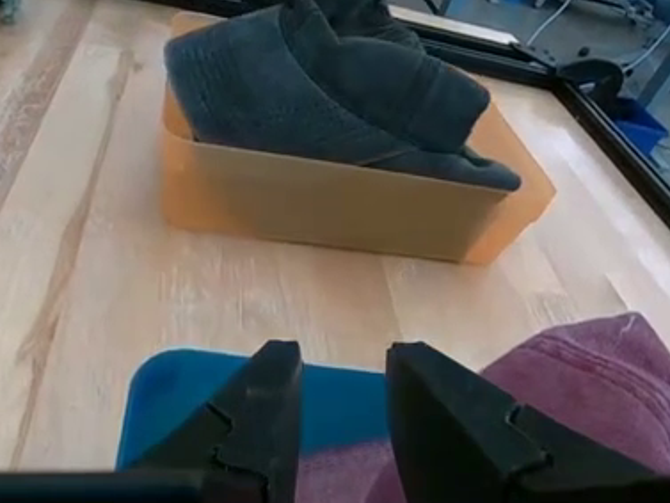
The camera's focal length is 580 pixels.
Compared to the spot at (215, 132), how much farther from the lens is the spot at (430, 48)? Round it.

34 centimetres

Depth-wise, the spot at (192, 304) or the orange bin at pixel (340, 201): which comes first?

The spot at (192, 304)

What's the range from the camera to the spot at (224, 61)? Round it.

32 centimetres

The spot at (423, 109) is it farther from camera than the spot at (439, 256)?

No

